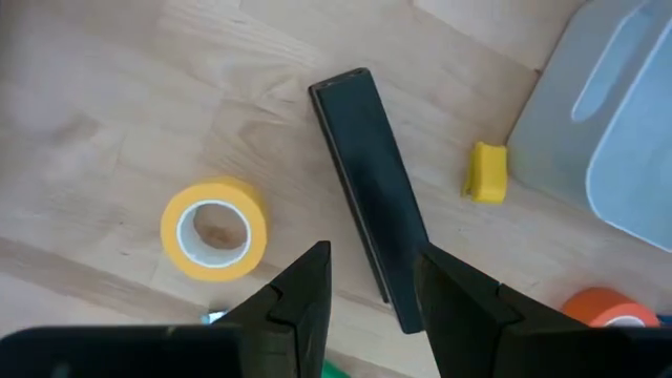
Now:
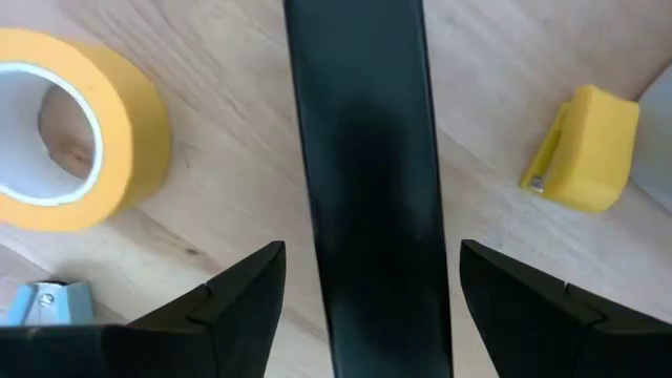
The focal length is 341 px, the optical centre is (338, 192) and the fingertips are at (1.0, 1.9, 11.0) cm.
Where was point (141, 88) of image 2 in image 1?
[256, 194]
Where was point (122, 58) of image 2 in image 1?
[239, 180]
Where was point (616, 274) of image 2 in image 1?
[523, 230]
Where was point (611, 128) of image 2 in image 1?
[494, 162]
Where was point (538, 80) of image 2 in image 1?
[457, 140]
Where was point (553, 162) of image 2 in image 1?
[473, 182]
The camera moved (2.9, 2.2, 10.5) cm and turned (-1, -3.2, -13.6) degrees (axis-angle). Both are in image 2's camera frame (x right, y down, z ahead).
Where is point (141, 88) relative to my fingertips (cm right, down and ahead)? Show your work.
Same point in image 1: (256, 194)
Lens distortion: small
Without the rotation = (256, 194) rotated by (1, 3.2, 13.6) degrees = (278, 171)
Disparity in x = 278 − 141 = 137 px
Pixels from centre = 278 − 338 = -60 px
Depth = (focal length × move right − pixels from centre × move ahead) ÷ disparity = (341 × 2.9 − (-60) × 10.5) ÷ 137 = (988.9 − (-630)) ÷ 137 = 1618.9 ÷ 137 = 11.8 cm
Right of the camera = (x − centre x) × depth ÷ focal length = (141 − 338) × 11.8 ÷ 341 = -6.8 cm
Down from the camera = (y − centre y) × depth ÷ focal length = (88 − 192) × 11.8 ÷ 341 = -3.6 cm
From the fingertips = (right, down, depth) − fingertips = (-6.8, -3.6, 11.8) − (1.0, 1.9, 11.0) = (-7.8, -5.5, 0.8) cm
Between the fingers? no
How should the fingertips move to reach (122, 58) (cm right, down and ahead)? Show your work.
Same point in image 1: (239, 180)
Lens distortion: small
Without the rotation = (239, 180) rotated by (1, 3.2, 13.6) degrees = (265, 154)
Disparity in x = 265 − 122 = 143 px
Pixels from centre = 265 − 338 = -73 px
Depth = (focal length × move right − pixels from centre × move ahead) ÷ disparity = (341 × 2.9 − (-73) × 10.5) ÷ 143 = (988.9 − (-766.5)) ÷ 143 = 1755.4 ÷ 143 = 12.3 cm
Right of the camera = (x − centre x) × depth ÷ focal length = (122 − 338) × 12.3 ÷ 341 = -7.8 cm
Down from the camera = (y − centre y) × depth ÷ focal length = (58 − 192) × 12.3 ÷ 341 = -4.8 cm
From the fingertips = (right, down, depth) − fingertips = (-7.8, -4.8, 12.3) − (1.0, 1.9, 11.0) = (-8.8, -6.7, 1.3) cm
Between the fingers? no
